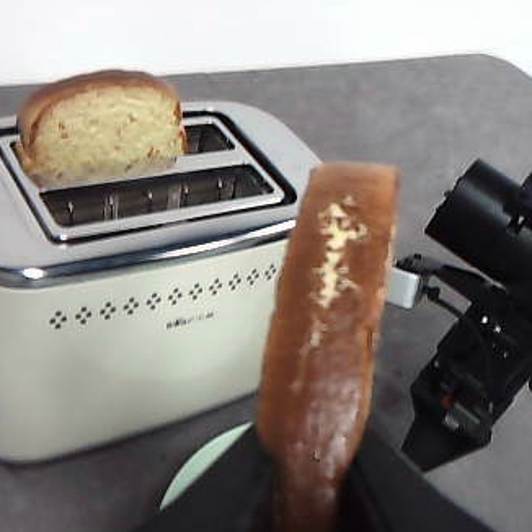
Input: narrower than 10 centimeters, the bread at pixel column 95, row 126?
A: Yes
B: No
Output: A
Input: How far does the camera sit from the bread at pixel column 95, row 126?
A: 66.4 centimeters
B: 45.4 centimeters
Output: B
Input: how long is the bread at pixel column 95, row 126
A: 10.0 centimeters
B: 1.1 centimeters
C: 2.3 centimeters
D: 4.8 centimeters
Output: A
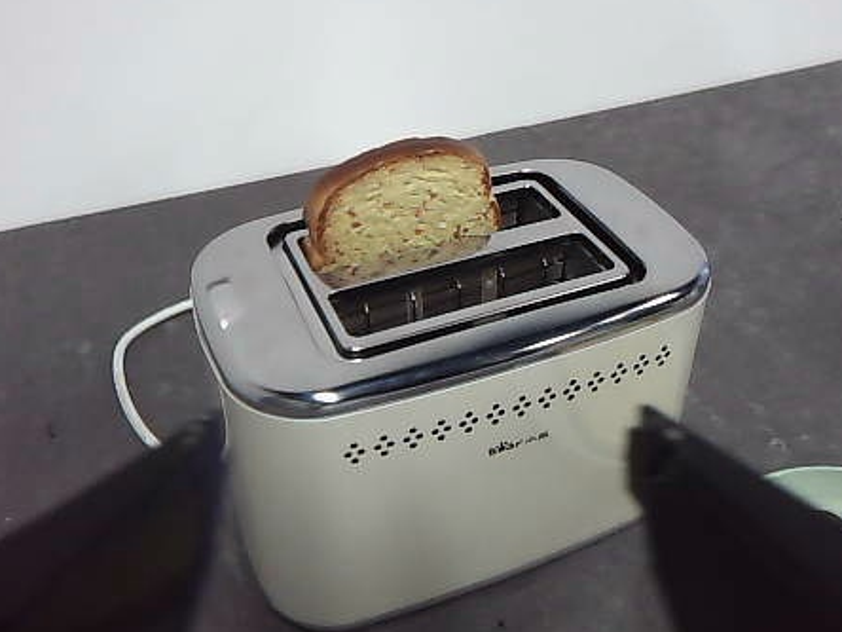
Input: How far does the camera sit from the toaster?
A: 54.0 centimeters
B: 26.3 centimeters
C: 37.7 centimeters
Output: C
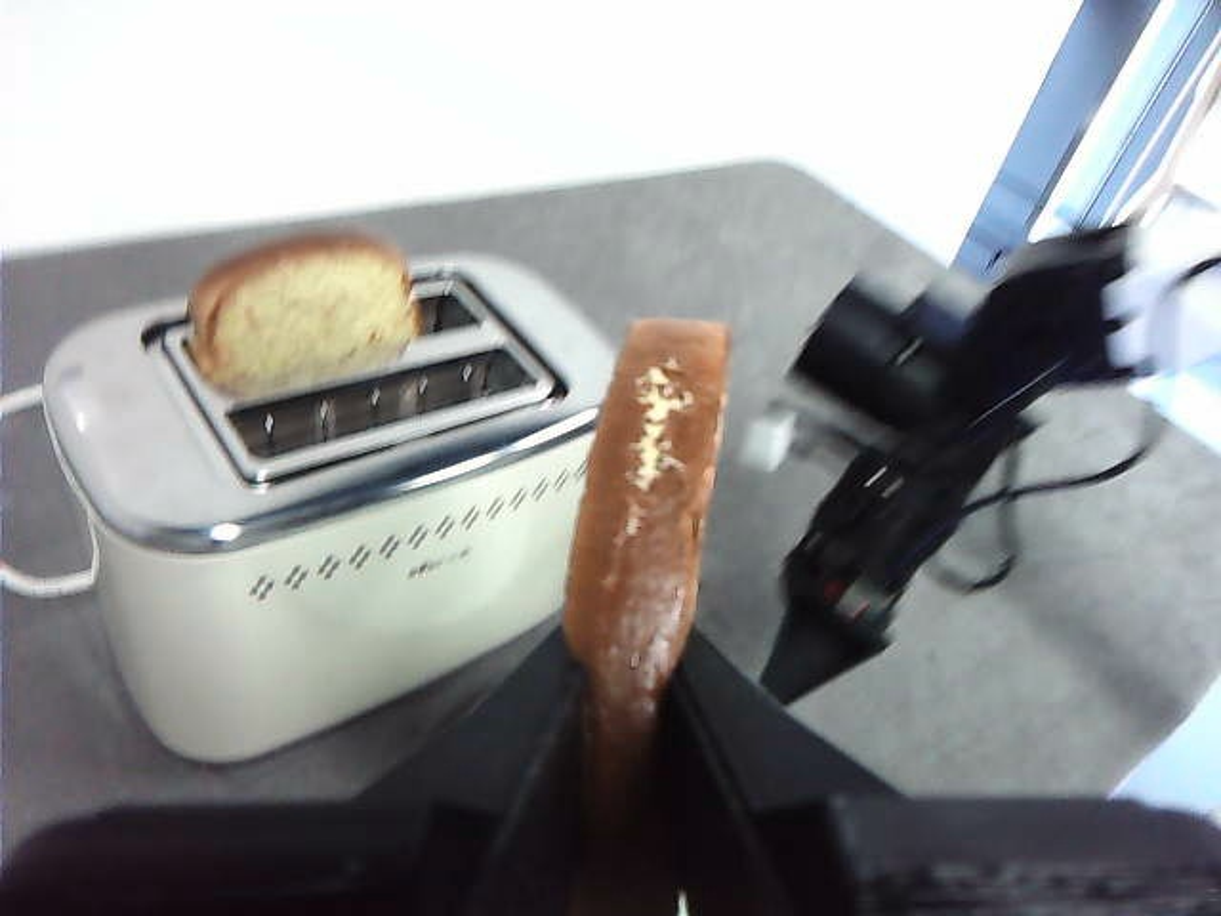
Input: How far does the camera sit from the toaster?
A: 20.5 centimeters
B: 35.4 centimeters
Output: B
